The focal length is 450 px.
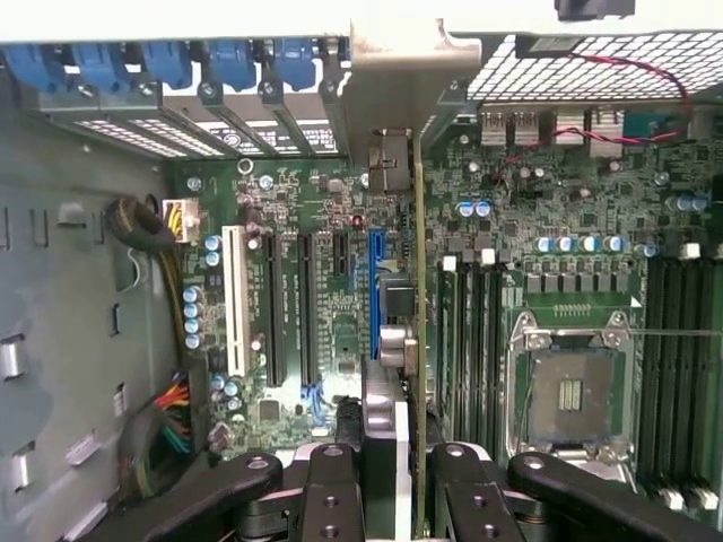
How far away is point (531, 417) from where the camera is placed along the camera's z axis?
0.877ft

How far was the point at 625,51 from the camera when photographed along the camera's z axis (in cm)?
13.7

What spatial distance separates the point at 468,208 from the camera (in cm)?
24.8

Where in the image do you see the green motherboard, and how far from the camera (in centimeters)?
[329,226], 25.9 centimeters

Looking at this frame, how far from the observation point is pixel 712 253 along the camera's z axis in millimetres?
247

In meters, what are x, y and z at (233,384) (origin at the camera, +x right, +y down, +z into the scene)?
(-0.075, 0.064, 0.261)

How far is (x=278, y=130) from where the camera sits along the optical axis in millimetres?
191

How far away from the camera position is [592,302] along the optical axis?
0.261 metres

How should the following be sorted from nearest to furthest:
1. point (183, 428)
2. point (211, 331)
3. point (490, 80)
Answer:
point (490, 80) < point (183, 428) < point (211, 331)

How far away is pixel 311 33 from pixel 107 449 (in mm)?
193

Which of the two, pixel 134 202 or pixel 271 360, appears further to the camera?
pixel 271 360

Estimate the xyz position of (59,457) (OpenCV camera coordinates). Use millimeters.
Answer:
(-114, 69, 167)

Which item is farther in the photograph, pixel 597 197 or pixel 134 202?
pixel 597 197

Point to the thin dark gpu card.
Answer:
(398, 340)

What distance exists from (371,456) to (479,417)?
178 mm

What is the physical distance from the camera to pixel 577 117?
22.3cm

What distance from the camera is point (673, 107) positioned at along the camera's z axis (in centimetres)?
22.4

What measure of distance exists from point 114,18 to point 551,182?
226mm

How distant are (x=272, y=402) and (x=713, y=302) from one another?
0.881 ft
